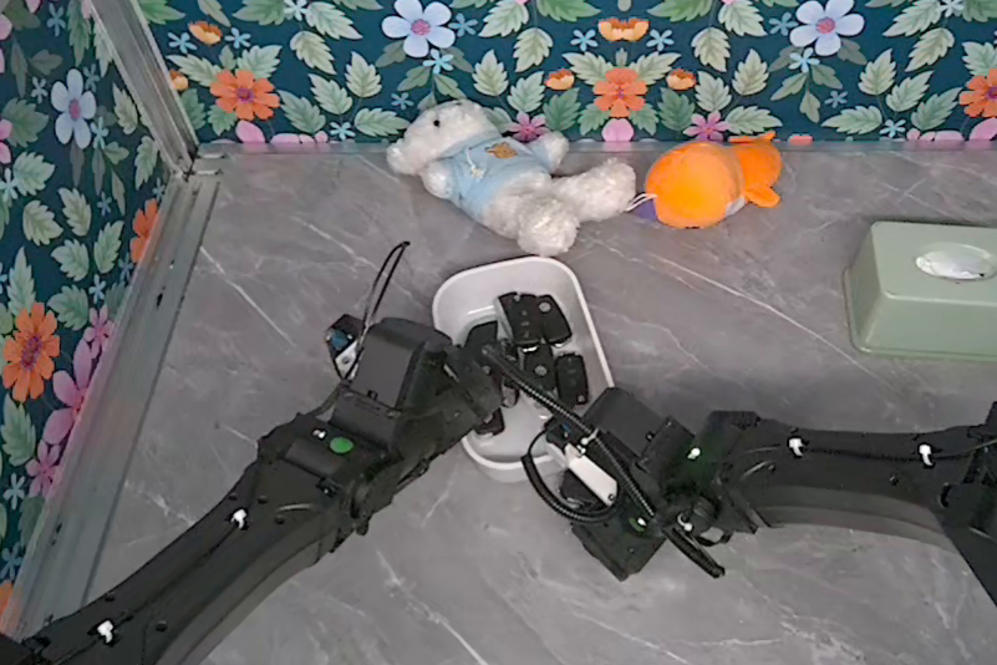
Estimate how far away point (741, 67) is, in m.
1.169
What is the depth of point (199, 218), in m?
1.178
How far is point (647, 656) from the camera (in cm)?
82.6
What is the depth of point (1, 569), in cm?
90.1
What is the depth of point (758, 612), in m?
0.852
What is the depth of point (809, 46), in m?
1.145
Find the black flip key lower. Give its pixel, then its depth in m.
(532, 321), 1.014 m
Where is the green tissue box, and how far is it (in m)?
(972, 293), 0.971 m
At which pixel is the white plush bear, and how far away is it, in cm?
(522, 191), 105.3 cm
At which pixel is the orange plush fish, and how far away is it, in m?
(691, 184), 1.091 m
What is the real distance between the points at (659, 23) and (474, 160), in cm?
28.5
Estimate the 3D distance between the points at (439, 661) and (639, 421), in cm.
31.8
